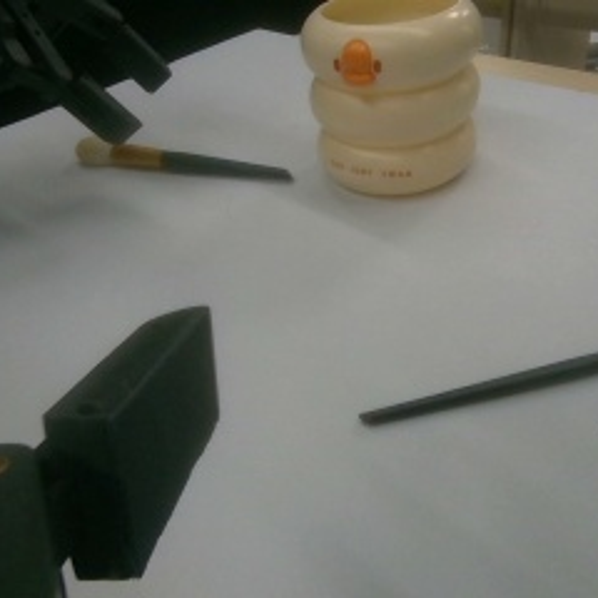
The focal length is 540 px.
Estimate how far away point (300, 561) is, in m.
0.173
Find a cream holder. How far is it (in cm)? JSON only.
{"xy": [384, 46], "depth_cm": 27.1}
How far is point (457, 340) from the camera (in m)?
0.241
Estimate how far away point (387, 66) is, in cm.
27.4
